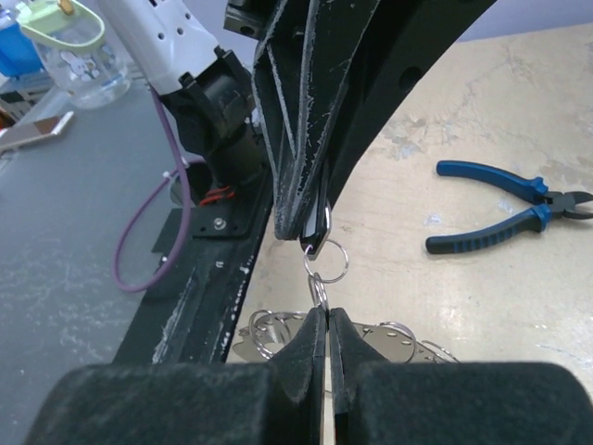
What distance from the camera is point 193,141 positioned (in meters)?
0.43

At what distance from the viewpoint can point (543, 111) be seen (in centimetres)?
43.4

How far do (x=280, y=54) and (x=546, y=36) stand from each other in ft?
1.75

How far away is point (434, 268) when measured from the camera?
35.3 centimetres

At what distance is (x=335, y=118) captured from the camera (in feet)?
0.47

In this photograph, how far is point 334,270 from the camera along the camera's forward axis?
386 millimetres

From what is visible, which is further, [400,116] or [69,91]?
[69,91]

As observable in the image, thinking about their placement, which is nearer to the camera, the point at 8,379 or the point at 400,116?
the point at 8,379

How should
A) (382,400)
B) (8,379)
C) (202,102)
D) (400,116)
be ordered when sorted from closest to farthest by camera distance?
(382,400)
(202,102)
(8,379)
(400,116)

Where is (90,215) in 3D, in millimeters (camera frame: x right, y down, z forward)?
(-270, -9, 553)

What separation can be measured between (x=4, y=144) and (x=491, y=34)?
32.88 inches

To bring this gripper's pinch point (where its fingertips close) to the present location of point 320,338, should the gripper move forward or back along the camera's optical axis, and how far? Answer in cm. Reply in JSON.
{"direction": "back", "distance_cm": 4.5}

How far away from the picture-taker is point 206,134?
414 mm

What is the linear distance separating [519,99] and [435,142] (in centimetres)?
11.7

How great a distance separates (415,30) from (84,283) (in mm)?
462

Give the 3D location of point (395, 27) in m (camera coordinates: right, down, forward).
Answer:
(0.031, -0.062, 0.126)

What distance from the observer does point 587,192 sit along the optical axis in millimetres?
335

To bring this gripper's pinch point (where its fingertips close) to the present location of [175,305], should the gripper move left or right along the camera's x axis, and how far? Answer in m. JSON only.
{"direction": "left", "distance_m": 0.131}

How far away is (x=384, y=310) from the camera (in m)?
0.34

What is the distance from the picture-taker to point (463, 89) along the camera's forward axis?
1.644ft

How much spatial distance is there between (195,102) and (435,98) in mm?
302

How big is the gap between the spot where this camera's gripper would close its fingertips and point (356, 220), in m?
0.28

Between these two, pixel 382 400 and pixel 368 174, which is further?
pixel 368 174

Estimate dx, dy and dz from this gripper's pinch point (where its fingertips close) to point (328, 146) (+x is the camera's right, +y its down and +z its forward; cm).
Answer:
(0.0, -5.7, 0.6)

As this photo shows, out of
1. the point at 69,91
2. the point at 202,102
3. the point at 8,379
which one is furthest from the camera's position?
the point at 69,91

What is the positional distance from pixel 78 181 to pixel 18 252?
128 millimetres

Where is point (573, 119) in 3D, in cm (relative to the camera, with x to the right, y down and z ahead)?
(30.3, -11.4, 41.3)
